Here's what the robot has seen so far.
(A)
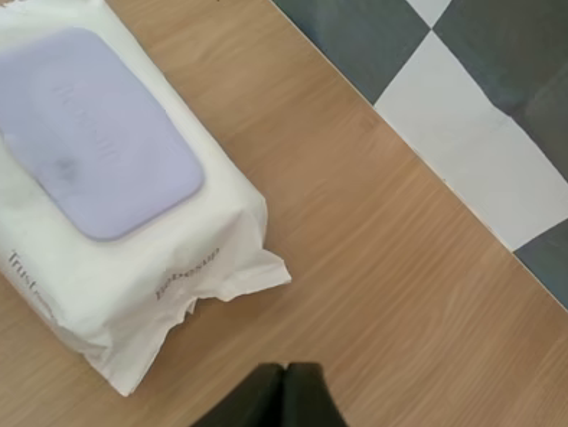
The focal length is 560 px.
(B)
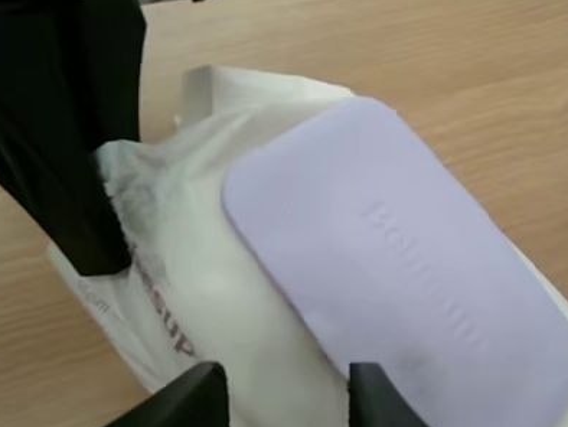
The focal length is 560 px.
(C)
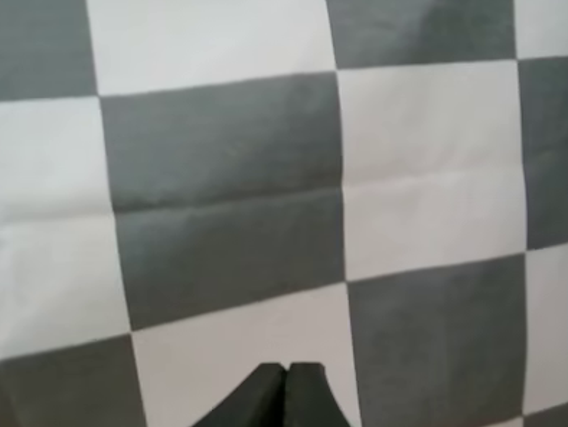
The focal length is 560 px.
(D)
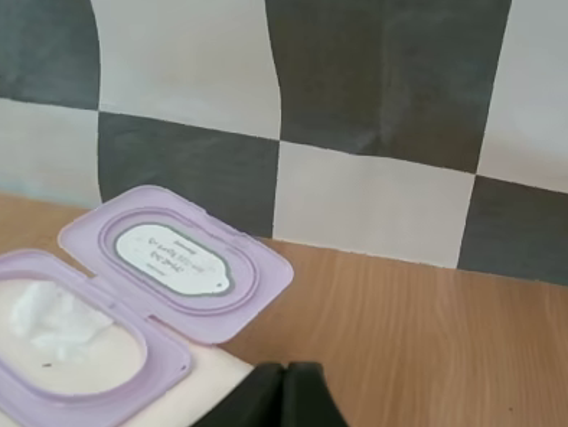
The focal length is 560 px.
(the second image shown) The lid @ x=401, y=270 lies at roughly sixteen centimetres from the camera.
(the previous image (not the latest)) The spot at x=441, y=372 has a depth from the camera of forty-five centimetres.
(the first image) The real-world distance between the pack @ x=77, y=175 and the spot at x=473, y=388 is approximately twenty-eight centimetres.
